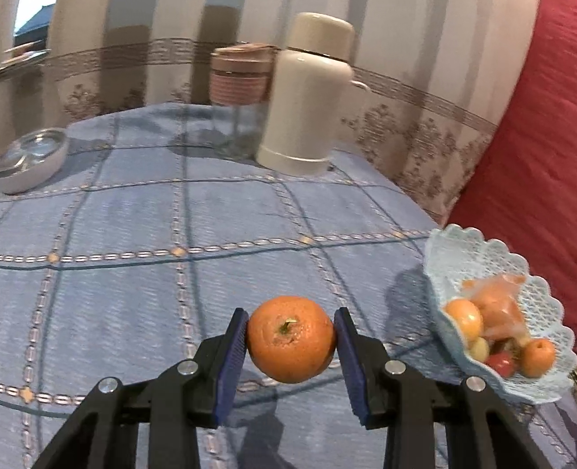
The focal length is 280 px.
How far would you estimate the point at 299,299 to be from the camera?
0.115 m

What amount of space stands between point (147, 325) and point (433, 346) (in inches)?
9.13

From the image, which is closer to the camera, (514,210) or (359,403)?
(359,403)

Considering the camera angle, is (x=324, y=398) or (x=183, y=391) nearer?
(x=183, y=391)

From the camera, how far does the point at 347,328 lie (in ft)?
0.329

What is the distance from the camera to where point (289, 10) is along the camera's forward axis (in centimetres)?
41.1

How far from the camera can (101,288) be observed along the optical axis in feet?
0.595

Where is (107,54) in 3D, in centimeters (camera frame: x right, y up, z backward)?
(-35.8, 36.0, -36.5)

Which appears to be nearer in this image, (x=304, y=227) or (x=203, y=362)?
(x=203, y=362)

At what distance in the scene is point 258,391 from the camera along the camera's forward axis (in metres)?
0.152

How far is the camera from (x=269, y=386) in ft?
0.512

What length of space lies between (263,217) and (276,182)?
0.287ft

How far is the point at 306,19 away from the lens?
0.289 m

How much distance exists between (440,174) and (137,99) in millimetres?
918

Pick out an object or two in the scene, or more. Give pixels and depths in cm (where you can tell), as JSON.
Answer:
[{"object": "pink-lidded jar", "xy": [241, 97], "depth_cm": 34.2}, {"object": "cream flask", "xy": [312, 93], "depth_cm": 33.7}, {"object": "blue checked tablecloth", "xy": [124, 272], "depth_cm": 20.0}, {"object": "red cushion", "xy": [571, 137]}]

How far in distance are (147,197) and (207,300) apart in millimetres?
157

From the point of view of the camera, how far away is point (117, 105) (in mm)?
448

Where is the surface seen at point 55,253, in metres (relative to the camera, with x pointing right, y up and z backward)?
(-0.220, -0.016, -0.189)
